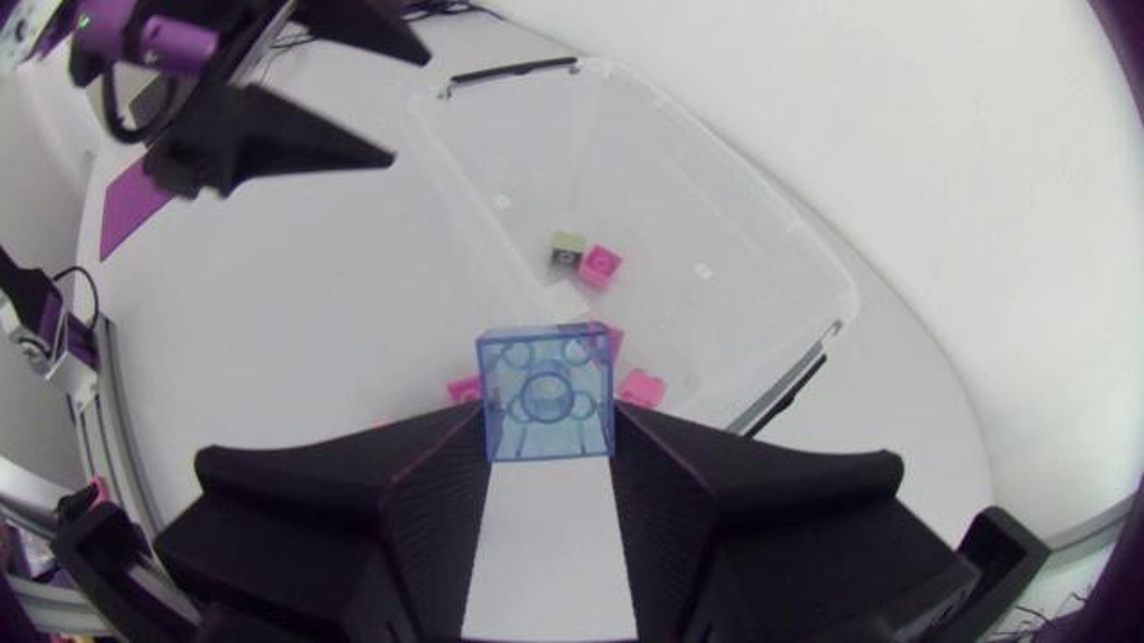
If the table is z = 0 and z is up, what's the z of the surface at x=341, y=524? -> 274 millimetres
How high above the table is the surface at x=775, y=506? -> 282 millimetres
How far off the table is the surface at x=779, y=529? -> 279 millimetres
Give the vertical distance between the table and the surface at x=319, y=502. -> 277 millimetres
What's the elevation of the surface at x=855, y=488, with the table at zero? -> 284 millimetres
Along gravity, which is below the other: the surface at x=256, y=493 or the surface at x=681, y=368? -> the surface at x=681, y=368
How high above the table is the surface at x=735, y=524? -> 279 millimetres
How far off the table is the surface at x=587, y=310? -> 0 millimetres
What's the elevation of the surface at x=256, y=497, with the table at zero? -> 275 millimetres
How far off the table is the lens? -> 322 millimetres
